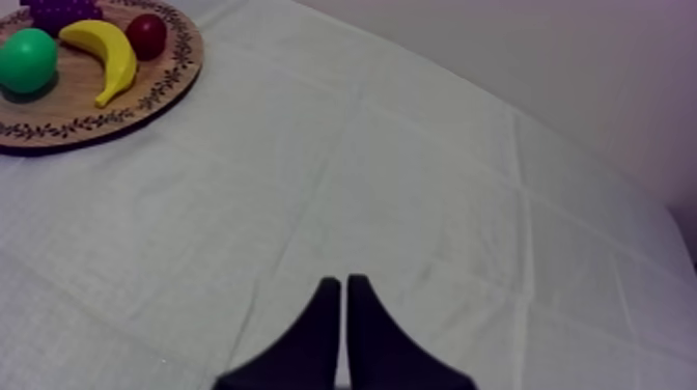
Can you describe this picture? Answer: A dark two-fingered gripper is over a table with a creased pale cloth, with a wooden board of colourful fruit-like items in the top left corner.
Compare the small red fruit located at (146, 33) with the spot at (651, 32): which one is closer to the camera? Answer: The small red fruit located at (146, 33).
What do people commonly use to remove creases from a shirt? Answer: A clothes iron
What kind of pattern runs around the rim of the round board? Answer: A dark leafy vine pattern
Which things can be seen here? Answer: A yellow banana, a green round object, a red round fruit and a purple bumpy item on a round wooden board, plus a pale cloth and two dark gripper fingers.
